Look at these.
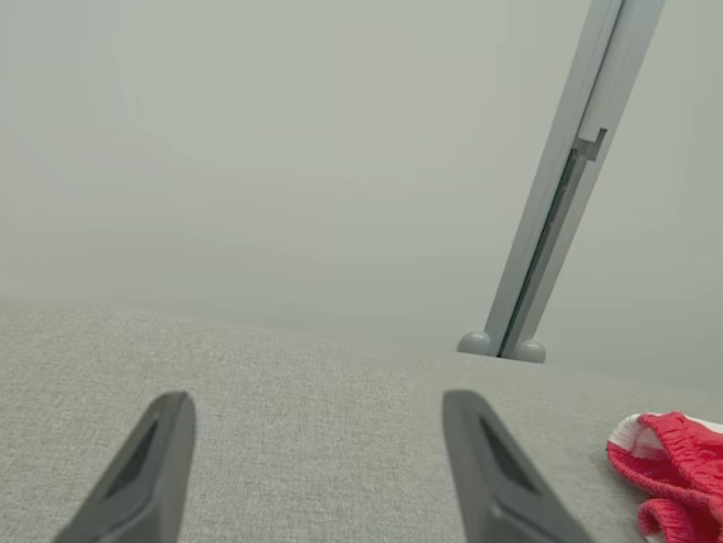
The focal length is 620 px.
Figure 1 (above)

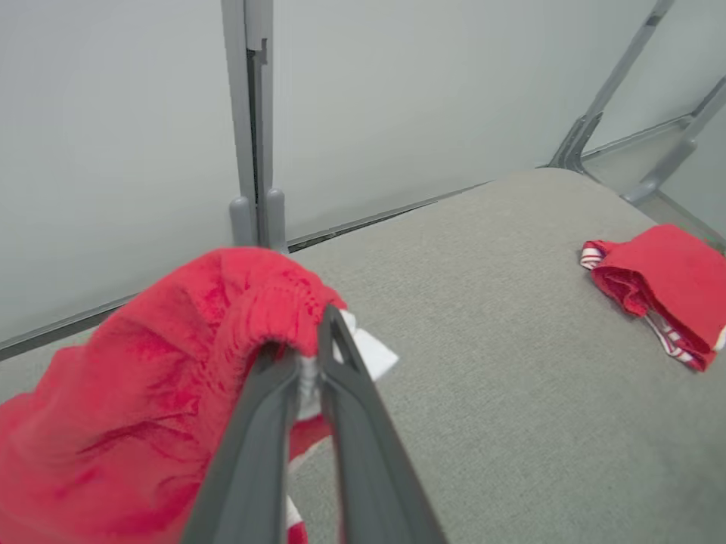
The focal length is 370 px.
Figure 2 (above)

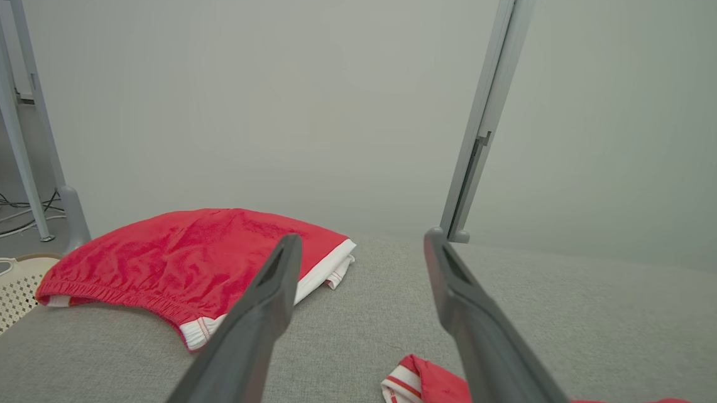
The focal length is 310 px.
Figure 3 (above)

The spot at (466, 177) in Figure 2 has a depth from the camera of 107 cm.
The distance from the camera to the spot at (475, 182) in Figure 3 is 77 cm.
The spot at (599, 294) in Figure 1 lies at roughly 80 cm from the camera.
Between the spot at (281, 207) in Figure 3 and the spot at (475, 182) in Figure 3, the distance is 50 cm.
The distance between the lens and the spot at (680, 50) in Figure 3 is 63 cm.
